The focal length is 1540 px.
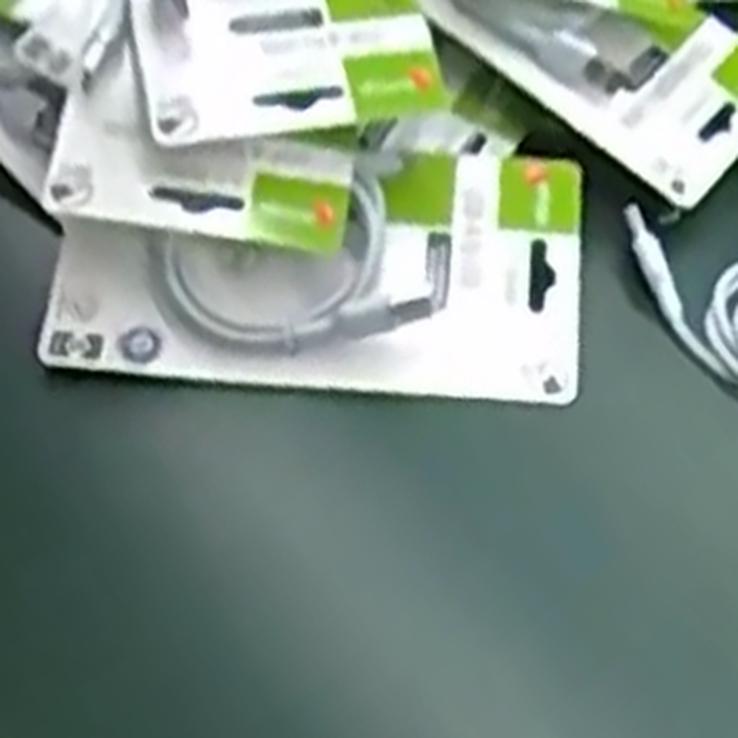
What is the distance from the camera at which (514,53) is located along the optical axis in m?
0.55

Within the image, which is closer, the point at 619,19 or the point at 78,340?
the point at 78,340

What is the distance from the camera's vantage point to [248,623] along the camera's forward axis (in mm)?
568

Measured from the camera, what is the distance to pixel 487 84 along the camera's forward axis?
0.58 metres

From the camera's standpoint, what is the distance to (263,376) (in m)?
0.52

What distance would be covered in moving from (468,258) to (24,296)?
0.494 ft

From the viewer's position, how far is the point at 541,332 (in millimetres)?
523

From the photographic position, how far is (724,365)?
20.66 inches

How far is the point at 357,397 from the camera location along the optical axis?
1.708ft

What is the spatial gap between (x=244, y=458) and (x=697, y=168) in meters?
0.20

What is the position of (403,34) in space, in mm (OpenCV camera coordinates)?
(12, -112, 525)

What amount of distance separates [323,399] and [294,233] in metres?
0.06

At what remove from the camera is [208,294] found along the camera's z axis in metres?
0.52

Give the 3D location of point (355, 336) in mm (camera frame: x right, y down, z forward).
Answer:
(-4, -11, 511)

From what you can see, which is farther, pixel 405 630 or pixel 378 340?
pixel 405 630

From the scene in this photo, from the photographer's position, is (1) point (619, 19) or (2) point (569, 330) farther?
(1) point (619, 19)

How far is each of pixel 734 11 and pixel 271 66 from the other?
215mm

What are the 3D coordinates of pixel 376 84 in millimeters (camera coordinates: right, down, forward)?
(3, -94, 516)

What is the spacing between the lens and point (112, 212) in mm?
519

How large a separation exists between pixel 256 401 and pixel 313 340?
30 mm

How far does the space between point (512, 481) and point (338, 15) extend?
0.561 feet
